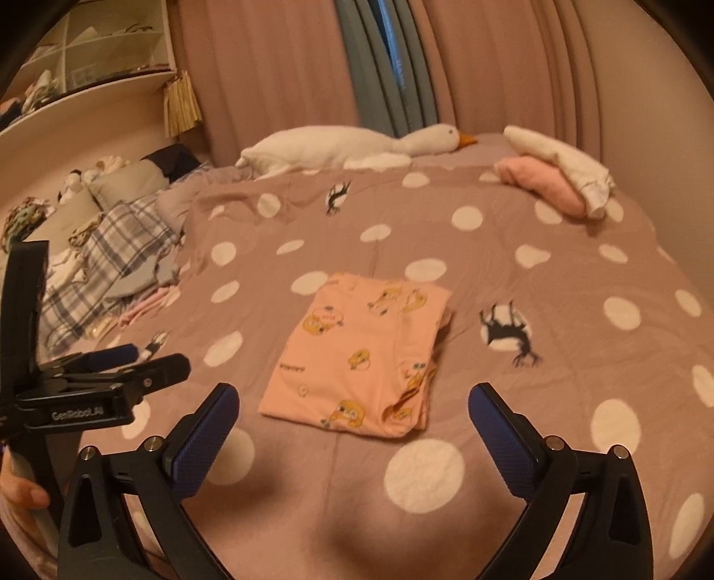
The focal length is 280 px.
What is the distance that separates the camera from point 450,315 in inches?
12.64

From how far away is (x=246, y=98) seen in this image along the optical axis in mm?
1127

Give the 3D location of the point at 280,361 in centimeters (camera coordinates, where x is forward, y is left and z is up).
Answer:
(30.1, 8.6, -6.1)

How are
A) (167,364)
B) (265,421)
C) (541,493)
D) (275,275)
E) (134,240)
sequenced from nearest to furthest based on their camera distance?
(541,493) < (167,364) < (265,421) < (275,275) < (134,240)

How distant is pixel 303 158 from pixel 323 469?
0.799 meters

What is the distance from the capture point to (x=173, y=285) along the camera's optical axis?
0.608m

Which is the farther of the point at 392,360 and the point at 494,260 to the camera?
the point at 494,260

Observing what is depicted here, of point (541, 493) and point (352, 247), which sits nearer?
point (541, 493)

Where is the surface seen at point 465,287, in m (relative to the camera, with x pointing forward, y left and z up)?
(0.371, -0.155, 0.028)

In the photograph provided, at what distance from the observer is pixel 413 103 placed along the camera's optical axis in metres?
1.011

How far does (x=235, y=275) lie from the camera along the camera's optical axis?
1.881 ft

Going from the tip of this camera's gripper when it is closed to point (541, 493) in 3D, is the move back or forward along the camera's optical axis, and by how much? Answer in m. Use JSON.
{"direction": "back", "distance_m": 0.085}

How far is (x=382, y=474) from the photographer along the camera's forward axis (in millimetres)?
201

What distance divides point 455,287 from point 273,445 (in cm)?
30.8

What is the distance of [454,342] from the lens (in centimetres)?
29.6

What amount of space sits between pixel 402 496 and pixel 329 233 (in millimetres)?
547

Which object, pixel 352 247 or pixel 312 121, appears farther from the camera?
pixel 312 121

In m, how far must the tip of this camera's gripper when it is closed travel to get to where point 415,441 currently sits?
0.132

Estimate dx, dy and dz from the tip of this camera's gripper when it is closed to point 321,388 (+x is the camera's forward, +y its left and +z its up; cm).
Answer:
(12.8, 3.5, -4.2)

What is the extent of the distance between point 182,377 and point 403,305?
0.237 meters

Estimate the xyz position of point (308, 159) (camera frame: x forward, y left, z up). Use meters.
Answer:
(0.736, 0.144, 0.446)

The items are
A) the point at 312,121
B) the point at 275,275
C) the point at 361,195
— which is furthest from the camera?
the point at 312,121

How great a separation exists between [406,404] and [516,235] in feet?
1.328

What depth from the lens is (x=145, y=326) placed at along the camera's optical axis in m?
0.488

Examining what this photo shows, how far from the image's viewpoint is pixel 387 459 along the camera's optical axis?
0.693ft

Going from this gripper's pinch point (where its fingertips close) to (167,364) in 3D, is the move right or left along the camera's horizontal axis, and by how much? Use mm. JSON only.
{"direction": "left", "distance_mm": 113}

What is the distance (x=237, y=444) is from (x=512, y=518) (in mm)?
266
